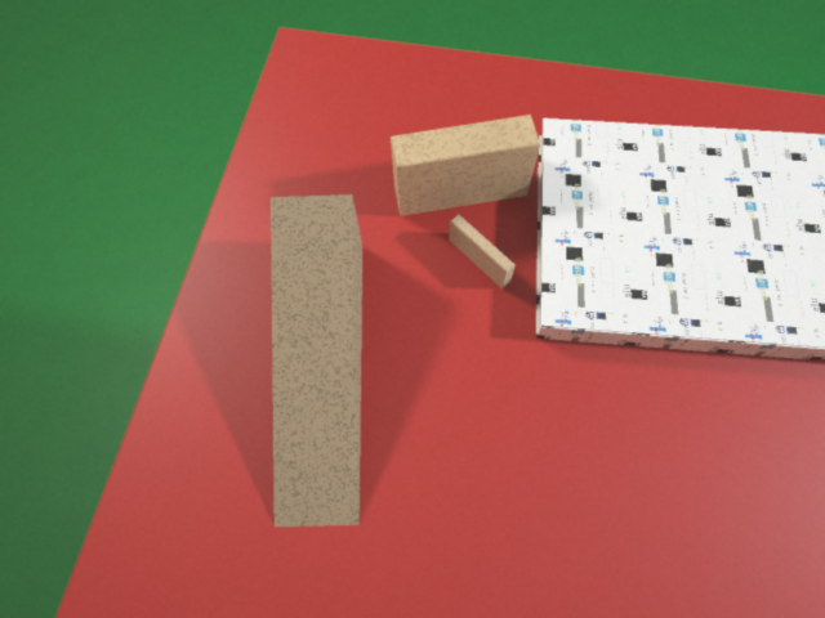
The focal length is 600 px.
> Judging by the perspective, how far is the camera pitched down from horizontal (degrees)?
67
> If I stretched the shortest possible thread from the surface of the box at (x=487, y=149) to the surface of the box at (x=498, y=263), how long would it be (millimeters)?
21
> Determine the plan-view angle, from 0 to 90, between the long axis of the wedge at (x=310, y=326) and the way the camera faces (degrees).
2
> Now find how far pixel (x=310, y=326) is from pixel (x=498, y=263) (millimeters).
127
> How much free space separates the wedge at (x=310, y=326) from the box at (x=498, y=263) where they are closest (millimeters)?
61
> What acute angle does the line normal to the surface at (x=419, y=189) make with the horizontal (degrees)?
0
